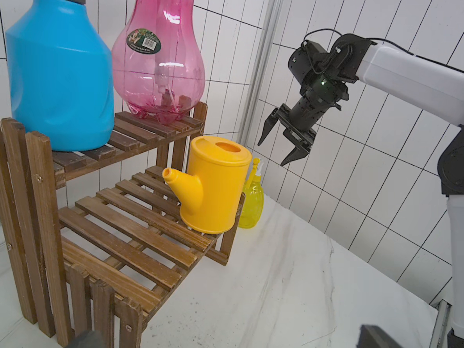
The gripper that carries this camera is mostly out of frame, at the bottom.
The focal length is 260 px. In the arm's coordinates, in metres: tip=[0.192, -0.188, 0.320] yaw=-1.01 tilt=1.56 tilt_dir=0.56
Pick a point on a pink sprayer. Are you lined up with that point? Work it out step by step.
Pink sprayer: pixel (158, 64)
Spot straight below the gripper: below the picture
Offset right in the picture ≈ -0.094 m
Offset up in the picture ≈ 0.317 m
Picture right, in the arm's axes = (cos(yaw), sin(yaw)) = (cos(-1.01), sin(-1.01)) = (0.532, -0.847)
Picture up, in the arm's axes = (-sin(yaw), cos(yaw)) = (0.847, 0.532)
Move = offset right × picture right + offset up × picture up = -0.094 × (0.532, -0.847) + 0.317 × (0.847, 0.532) = (0.218, 0.248) m
Goal = tip + move = (0.192, -0.188) + (0.218, 0.248) = (0.410, 0.060) m
Length of the move = √(0.218² + 0.248²) = 0.330 m
Lined up (within 0.02 m)? 0.330 ≥ 0.02, so no
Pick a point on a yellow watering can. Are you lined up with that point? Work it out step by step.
Yellow watering can: pixel (207, 190)
Spot straight below the gripper: below the picture
Offset right in the picture ≈ 0.004 m
Offset up in the picture ≈ 0.276 m
Picture right, in the arm's axes = (cos(yaw), sin(yaw)) = (cos(-1.01), sin(-1.01)) = (0.532, -0.847)
Picture up, in the arm's axes = (-sin(yaw), cos(yaw)) = (0.847, 0.532)
Move = offset right × picture right + offset up × picture up = 0.004 × (0.532, -0.847) + 0.276 × (0.847, 0.532) = (0.236, 0.143) m
Goal = tip + move = (0.192, -0.188) + (0.236, 0.143) = (0.428, -0.045) m
Length of the move = √(0.236² + 0.143²) = 0.276 m
Lined up (within 0.02 m)? 0.276 ≥ 0.02, so no
